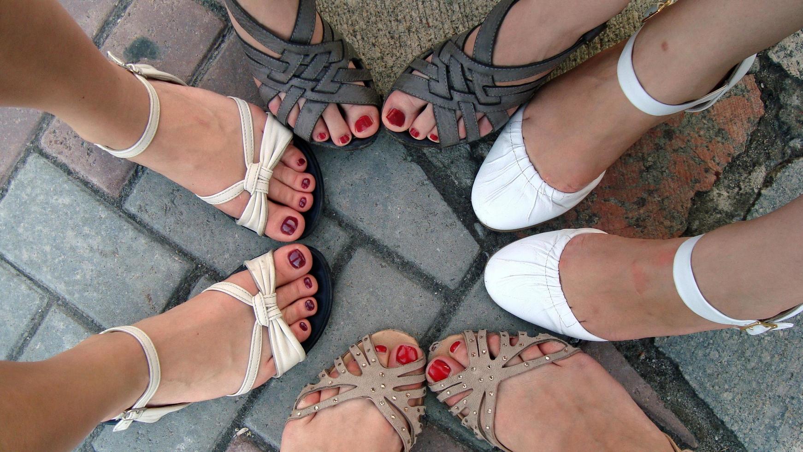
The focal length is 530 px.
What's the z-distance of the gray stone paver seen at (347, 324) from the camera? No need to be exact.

Roughly 46 centimetres.

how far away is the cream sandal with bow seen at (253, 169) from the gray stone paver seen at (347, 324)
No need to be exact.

Roughly 15 centimetres.

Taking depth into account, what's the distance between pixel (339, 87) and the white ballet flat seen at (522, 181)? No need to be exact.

Roughly 16 centimetres.

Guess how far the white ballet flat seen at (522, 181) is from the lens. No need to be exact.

Roughly 42 centimetres.

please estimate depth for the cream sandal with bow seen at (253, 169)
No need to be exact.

Roughly 42 centimetres.

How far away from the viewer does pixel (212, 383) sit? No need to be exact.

Roughly 41 centimetres.

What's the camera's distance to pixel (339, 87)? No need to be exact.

Roughly 41 centimetres.

